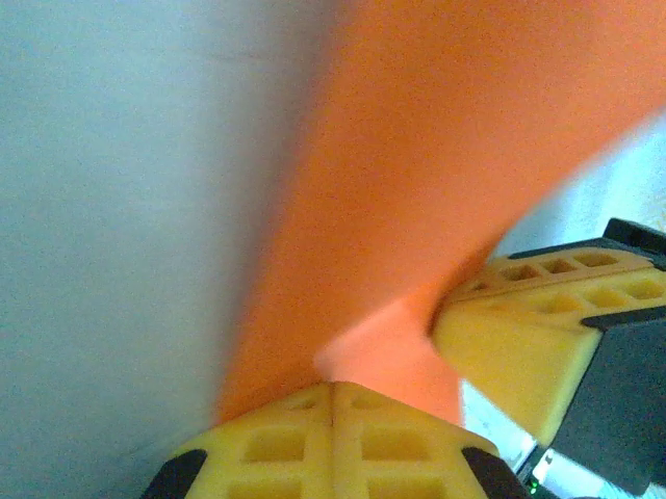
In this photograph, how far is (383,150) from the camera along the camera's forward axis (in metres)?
0.074

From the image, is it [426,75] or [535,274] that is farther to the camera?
[535,274]

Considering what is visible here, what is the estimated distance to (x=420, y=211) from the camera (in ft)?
0.300

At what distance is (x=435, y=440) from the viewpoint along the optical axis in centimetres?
6.5

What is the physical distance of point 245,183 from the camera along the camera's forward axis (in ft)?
0.188

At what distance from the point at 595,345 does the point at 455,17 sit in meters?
0.077

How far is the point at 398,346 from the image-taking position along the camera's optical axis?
11.0 centimetres

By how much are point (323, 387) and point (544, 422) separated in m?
0.059

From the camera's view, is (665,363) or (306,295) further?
(665,363)

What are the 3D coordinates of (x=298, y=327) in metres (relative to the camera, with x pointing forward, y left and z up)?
(0.078, 0.006, -0.015)

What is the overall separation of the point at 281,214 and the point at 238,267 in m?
0.011

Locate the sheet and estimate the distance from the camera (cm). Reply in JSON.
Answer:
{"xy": [416, 156], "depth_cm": 8.2}

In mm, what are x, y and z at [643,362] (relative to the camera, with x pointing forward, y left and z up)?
(96, -75, -27)

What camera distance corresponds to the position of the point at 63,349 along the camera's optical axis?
48mm

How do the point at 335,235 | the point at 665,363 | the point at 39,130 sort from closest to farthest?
the point at 39,130, the point at 335,235, the point at 665,363

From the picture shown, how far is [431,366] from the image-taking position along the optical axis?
0.437ft

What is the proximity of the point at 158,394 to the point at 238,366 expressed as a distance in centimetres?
1.4

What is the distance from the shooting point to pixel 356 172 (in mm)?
71
